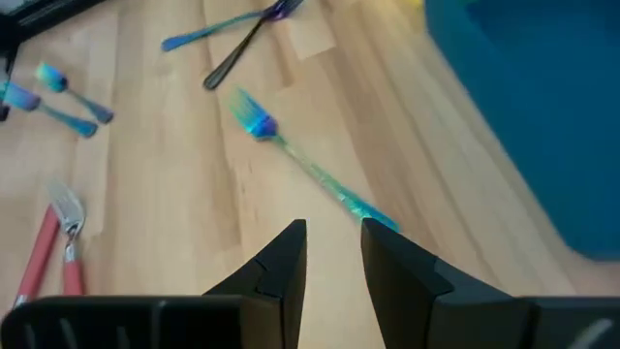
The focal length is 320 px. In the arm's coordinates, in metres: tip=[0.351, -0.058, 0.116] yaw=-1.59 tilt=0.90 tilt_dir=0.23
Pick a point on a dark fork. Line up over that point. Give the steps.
Dark fork: pixel (276, 15)
Spot straight below the gripper: (375, 287)
Offset right in the picture ≈ -0.081 m
Offset up in the picture ≈ 0.297 m
Picture right, in the arm's axes = (cos(yaw), sin(yaw)) = (cos(-1.59), sin(-1.59)) = (-0.019, -1.000)
Picture up, in the arm's axes = (-sin(yaw), cos(yaw)) = (1.000, -0.019)
Move = offset right × picture right + offset up × picture up = -0.081 × (-0.019, -1.000) + 0.297 × (1.000, -0.019) = (0.299, 0.075) m
Target = tip + move = (0.351, -0.058) + (0.299, 0.075) = (0.650, 0.017) m
Distance to move = √(0.299² + 0.075²) = 0.308 m
Already lined up (within 0.02 m)? 0.308 ≥ 0.02, so no
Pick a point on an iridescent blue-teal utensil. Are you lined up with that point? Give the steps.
Iridescent blue-teal utensil: pixel (259, 124)
Spot straight below the gripper: (375, 287)
Offset right in the picture ≈ -0.091 m
Offset up in the picture ≈ 0.144 m
Picture right, in the arm's axes = (cos(yaw), sin(yaw)) = (cos(-1.59), sin(-1.59)) = (-0.019, -1.000)
Picture up, in the arm's axes = (-sin(yaw), cos(yaw)) = (1.000, -0.019)
Move = offset right × picture right + offset up × picture up = -0.091 × (-0.019, -1.000) + 0.144 × (1.000, -0.019) = (0.146, 0.088) m
Target = tip + move = (0.351, -0.058) + (0.146, 0.088) = (0.497, 0.030) m
Distance to move = √(0.146² + 0.088²) = 0.170 m
Lined up (within 0.02 m)? 0.170 ≥ 0.02, so no
